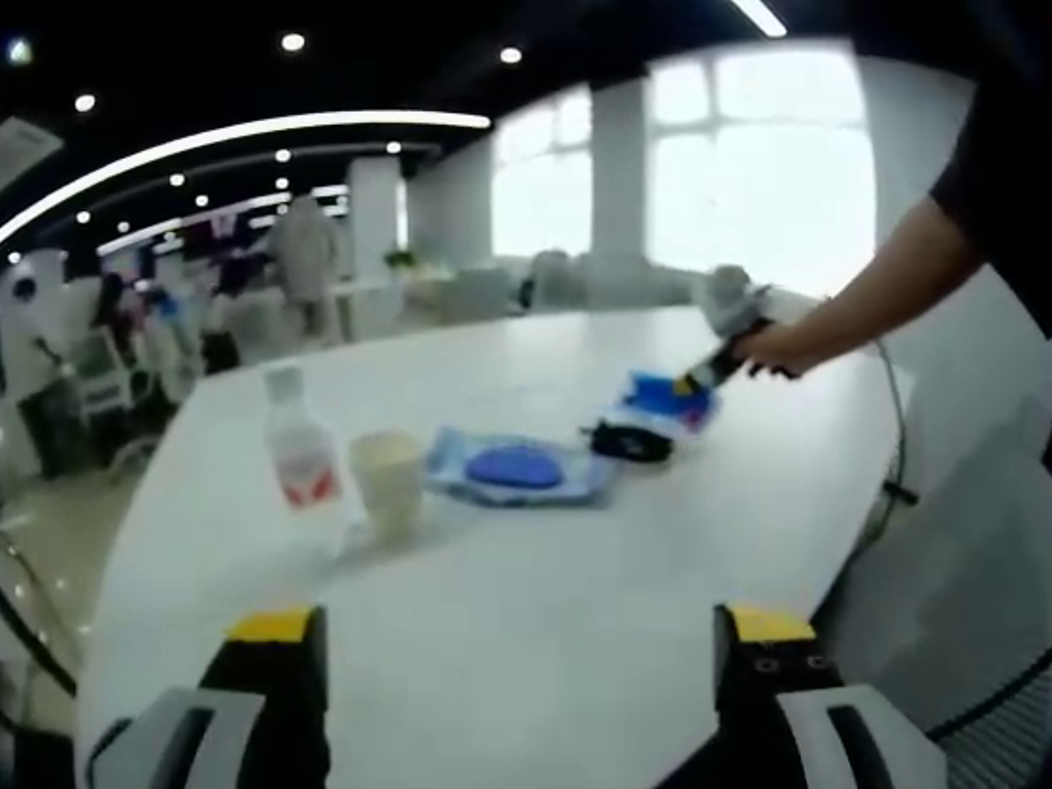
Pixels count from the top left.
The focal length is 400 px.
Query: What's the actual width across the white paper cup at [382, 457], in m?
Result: 0.057 m, roughly.
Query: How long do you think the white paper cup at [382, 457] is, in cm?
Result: around 10.0 cm
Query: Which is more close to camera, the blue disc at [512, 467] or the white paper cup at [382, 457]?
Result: The white paper cup is nearer.
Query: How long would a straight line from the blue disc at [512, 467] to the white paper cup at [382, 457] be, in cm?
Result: That's roughly 16.0 cm.
